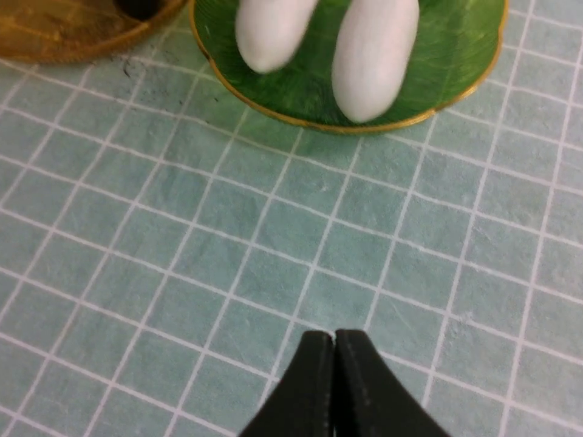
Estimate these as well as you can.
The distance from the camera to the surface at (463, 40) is 45 centimetres.
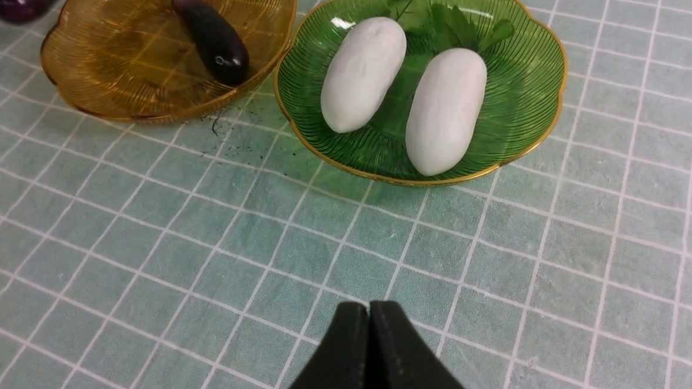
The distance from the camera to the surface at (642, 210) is 42 centimetres.
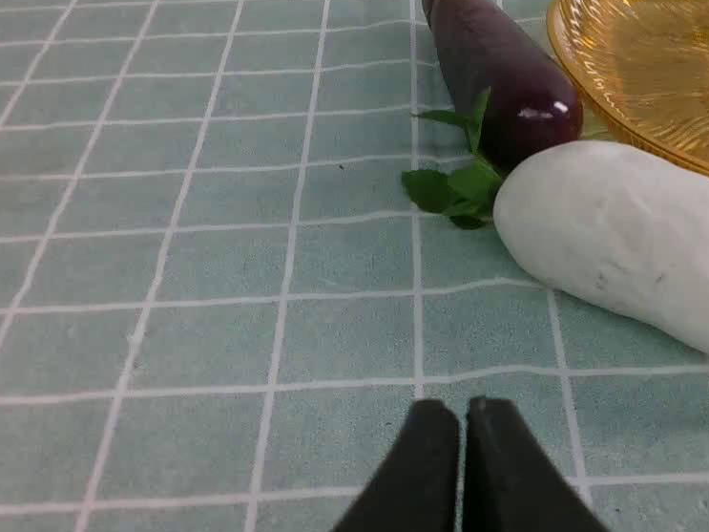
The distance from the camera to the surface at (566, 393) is 26 centimetres.
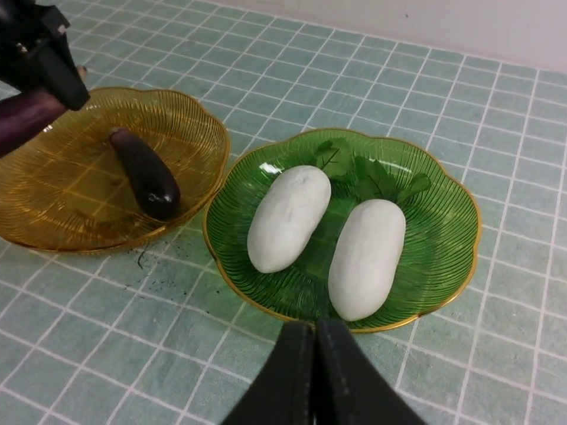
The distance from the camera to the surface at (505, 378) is 41 centimetres.
